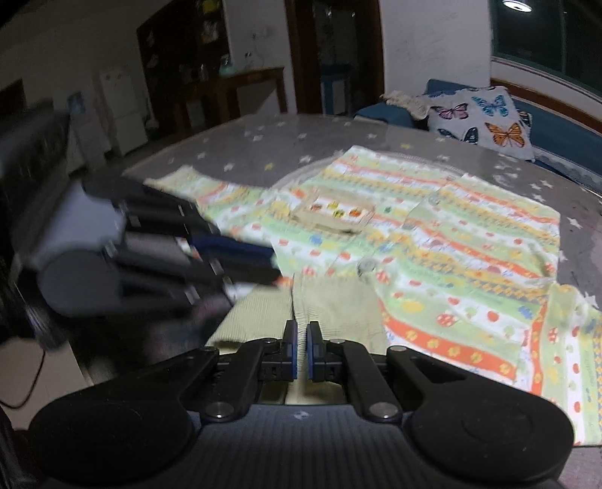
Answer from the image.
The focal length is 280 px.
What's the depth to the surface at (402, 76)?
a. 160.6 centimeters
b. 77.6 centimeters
a
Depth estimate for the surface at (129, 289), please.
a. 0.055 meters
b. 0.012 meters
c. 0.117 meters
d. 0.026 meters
c
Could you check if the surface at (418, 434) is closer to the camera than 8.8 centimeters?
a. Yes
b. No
a
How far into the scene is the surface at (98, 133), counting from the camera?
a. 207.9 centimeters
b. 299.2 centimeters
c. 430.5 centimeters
b
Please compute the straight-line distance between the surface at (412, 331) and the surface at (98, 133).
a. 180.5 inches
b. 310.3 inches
a
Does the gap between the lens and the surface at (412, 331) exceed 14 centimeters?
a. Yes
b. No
a
